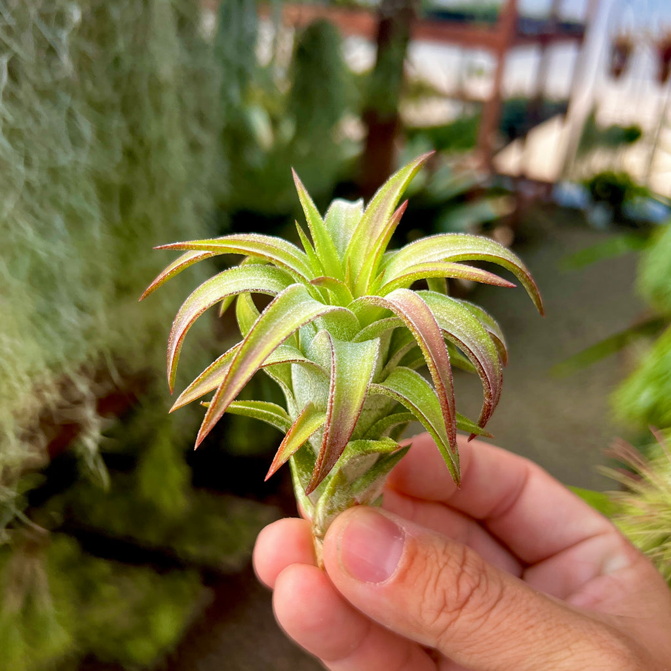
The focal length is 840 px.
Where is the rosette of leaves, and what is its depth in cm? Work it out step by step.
Pixel: (346, 342)
Edges: (170, 380), (540, 302)
Apparent span = sqrt((540 - 170)**2 + (380 - 302)**2) = 378 px
Physical span ~ 7.5 cm
Distance = focal length * physical span / apparent span = 840 * 7.5 / 378 = 16.7 cm
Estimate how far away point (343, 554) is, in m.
0.178
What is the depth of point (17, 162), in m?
0.225
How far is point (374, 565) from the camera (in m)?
0.177
